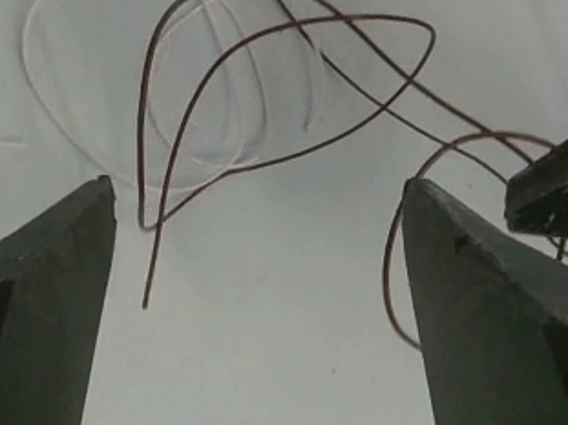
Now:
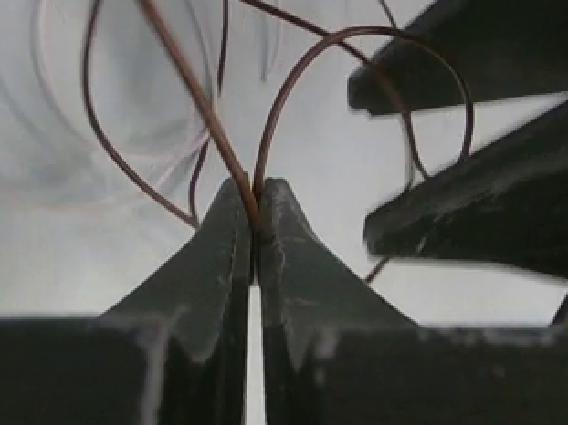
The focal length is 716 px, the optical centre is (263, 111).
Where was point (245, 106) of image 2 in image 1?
[289, 143]
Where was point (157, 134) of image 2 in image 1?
[220, 151]
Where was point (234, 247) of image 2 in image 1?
on the gripper
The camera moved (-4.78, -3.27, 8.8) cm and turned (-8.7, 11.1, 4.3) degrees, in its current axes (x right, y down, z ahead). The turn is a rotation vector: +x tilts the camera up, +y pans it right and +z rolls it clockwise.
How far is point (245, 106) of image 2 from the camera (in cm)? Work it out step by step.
In image 1: (289, 143)
Lens distortion: small
Corrected for the turn = (289, 143) rotated by (8.7, -11.1, -4.3) degrees = (147, 37)
Parallax in x = 147 - 245 = -98 px
Pixels from centre = 147 - 263 = -116 px
Depth = (focal length * move right - pixels from centre * move ahead) / parallax = (716 * (-4.78) - (-116) * 8.8) / (-98) = (-3422.48 - (-1020.8)) / (-98) = -2401.68 / (-98) = 24.5 cm
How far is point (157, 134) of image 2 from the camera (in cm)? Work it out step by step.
In image 1: (220, 151)
Lens distortion: small
Corrected for the turn = (220, 151) rotated by (8.7, -11.1, -4.3) degrees = (76, 50)
Parallax in y = 50 - 134 = -84 px
Pixels from centre = 50 - 111 = -61 px
Depth = (focal length * move down - pixels from centre * move ahead) / parallax = (716 * (-3.27) - (-61) * 8.8) / (-84) = (-2341.32 - (-536.8)) / (-84) = -1804.52 / (-84) = 21.5 cm
